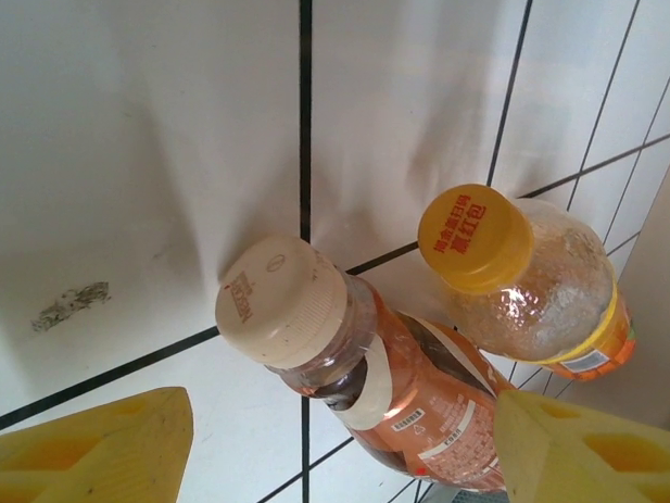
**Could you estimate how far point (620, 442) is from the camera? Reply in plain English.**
About 7.0 cm.

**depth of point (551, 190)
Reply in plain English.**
Its depth is about 23.7 cm.

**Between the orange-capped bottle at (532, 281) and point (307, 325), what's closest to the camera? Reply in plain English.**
The closer one is point (307, 325).

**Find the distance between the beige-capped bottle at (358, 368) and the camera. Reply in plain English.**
The beige-capped bottle at (358, 368) sits about 11.5 cm away.

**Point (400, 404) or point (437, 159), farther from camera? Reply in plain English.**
Point (437, 159), by depth.

